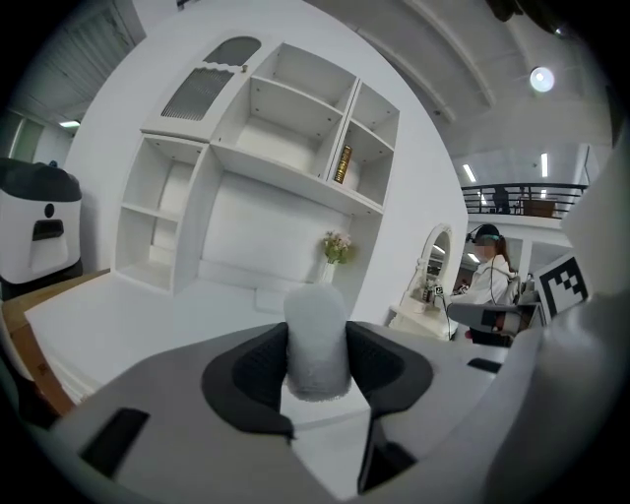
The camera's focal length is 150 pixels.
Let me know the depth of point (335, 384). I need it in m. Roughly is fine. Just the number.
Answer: 0.09
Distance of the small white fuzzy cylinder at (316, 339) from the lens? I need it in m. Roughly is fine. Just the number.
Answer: 0.10
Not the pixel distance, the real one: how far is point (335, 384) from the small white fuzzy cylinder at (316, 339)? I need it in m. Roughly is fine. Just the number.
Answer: 0.04
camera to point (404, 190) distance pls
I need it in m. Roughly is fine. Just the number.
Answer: 0.94
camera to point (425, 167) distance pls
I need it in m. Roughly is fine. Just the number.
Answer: 1.01
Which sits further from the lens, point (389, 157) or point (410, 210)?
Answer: point (410, 210)
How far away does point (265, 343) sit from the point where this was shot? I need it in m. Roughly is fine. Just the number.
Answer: 0.08
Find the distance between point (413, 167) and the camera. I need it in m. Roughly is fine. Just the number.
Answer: 0.95
